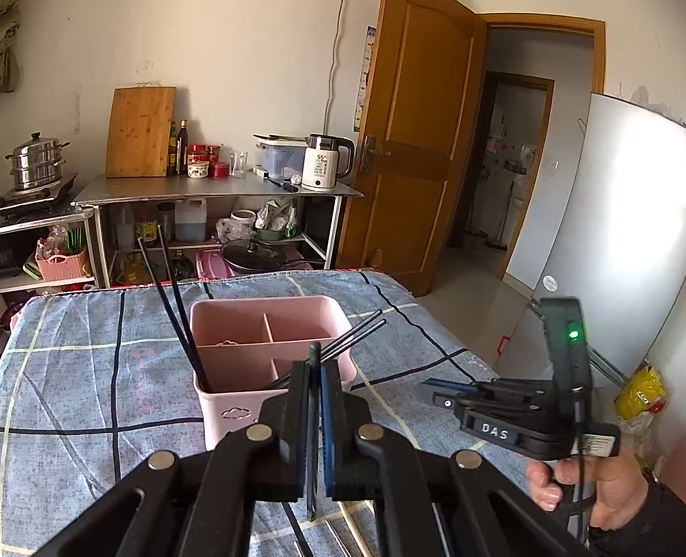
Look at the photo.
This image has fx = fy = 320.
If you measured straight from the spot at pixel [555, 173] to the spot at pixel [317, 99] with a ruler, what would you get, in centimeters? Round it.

210 cm

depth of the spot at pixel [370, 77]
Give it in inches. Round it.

49 in

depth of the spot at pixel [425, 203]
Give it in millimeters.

1786 mm

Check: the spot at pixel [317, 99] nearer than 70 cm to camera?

No

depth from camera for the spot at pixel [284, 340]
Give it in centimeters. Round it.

34 cm

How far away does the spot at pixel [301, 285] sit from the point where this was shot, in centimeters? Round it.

62 cm

